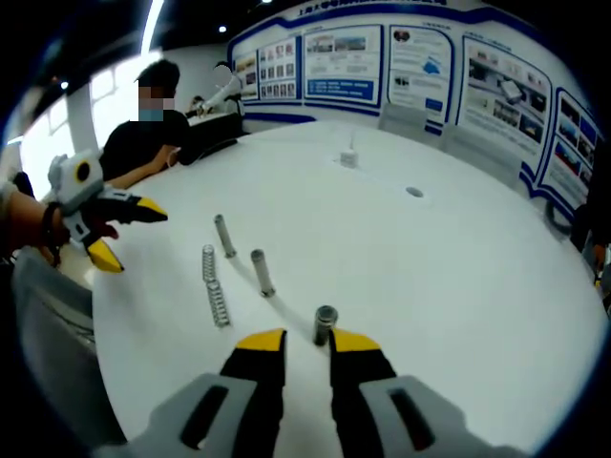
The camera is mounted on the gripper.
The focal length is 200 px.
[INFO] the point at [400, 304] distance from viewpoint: 7.3 in
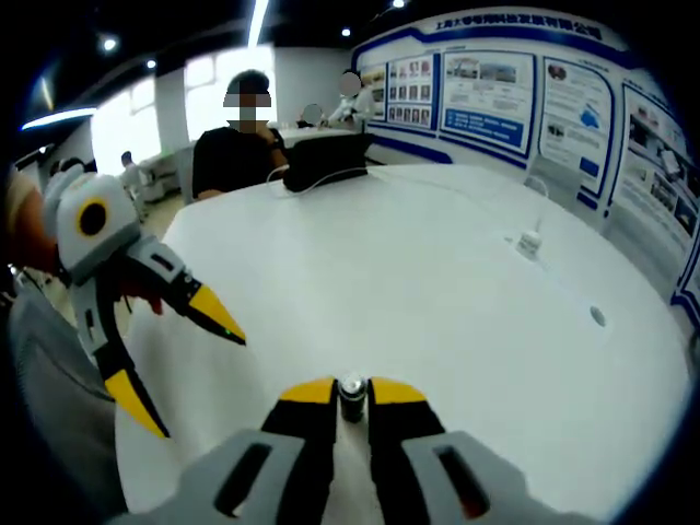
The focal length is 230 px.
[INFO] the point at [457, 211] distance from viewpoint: 16.4 in
